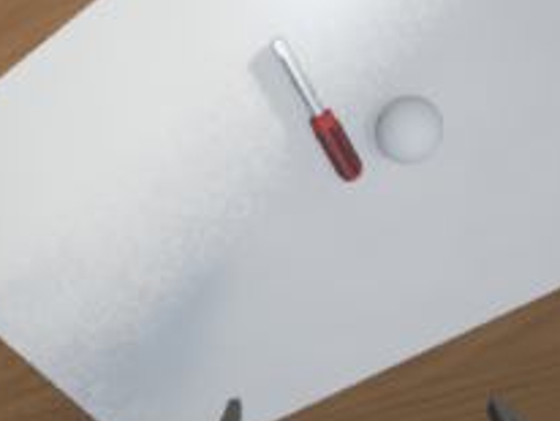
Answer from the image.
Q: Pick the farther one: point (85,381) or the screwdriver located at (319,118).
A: point (85,381)
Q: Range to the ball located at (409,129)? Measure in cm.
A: 37.0 centimeters
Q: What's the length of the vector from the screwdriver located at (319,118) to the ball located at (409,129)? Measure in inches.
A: 2.3 inches
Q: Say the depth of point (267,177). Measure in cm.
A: 42.8 centimeters
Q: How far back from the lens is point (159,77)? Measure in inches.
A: 15.6 inches
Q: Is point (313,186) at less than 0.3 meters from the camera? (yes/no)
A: no
